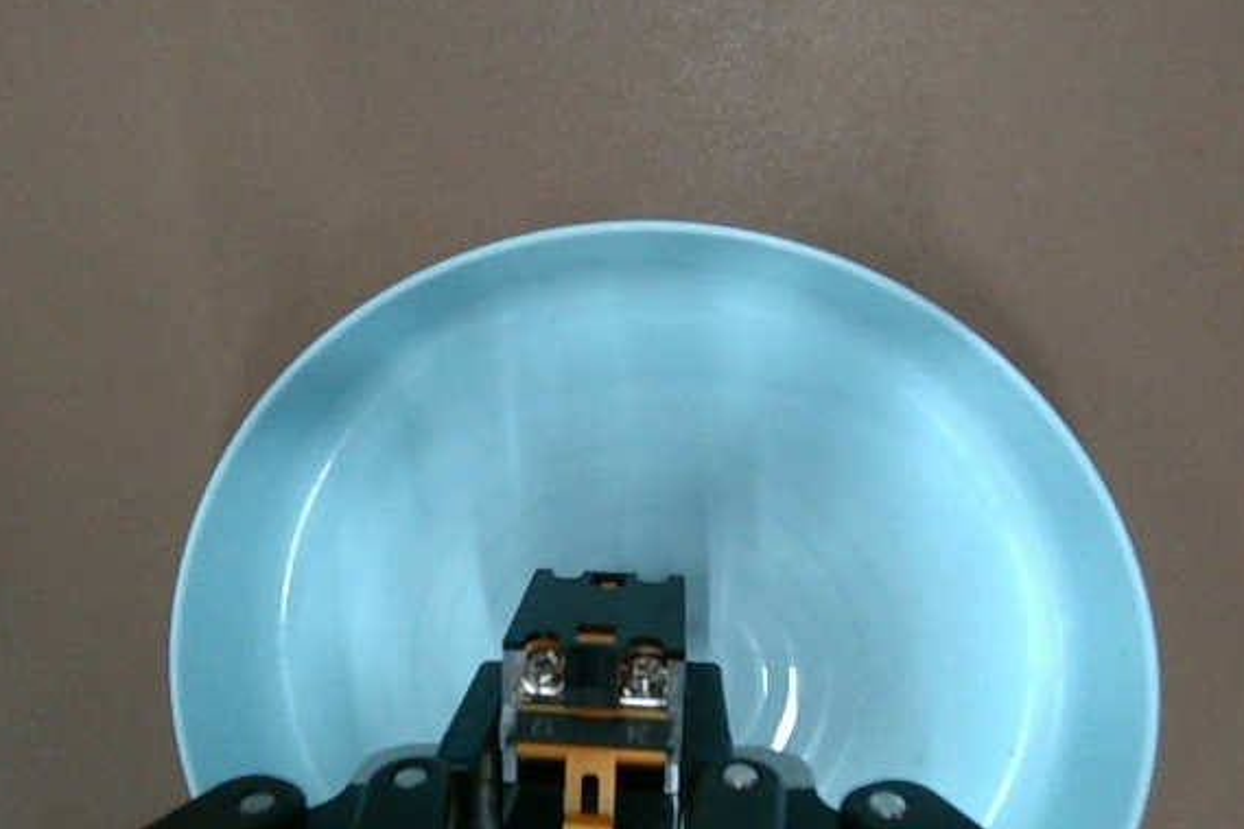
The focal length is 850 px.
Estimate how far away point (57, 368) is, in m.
0.174
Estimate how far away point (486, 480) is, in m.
0.171
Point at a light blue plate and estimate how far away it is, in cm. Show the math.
Location: (726, 410)
Edges: (215, 478), (1143, 596)
Size in the image = √((1143 − 215)² + (596 − 478)²) = 935 px
Actual size ≈ 16.9 cm
Distance from the camera = focal length × actual size ÷ size in the image = 850 × 16.9 ÷ 935 = 15.4 cm
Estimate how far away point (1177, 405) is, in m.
0.163
